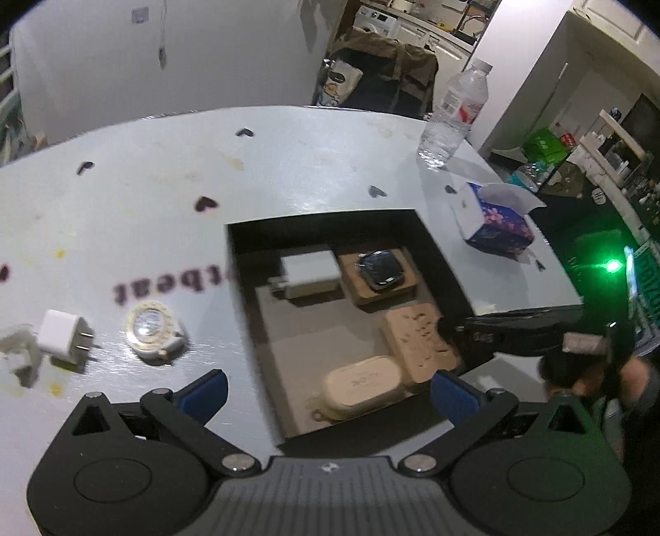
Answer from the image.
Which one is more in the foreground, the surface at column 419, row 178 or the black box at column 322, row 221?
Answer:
black box at column 322, row 221
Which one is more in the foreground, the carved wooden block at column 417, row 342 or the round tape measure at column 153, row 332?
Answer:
round tape measure
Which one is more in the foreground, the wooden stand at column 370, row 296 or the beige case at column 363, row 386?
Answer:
beige case
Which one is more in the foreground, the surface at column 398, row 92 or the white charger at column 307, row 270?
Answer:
white charger at column 307, row 270
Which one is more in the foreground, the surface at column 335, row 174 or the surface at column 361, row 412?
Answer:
surface at column 361, row 412
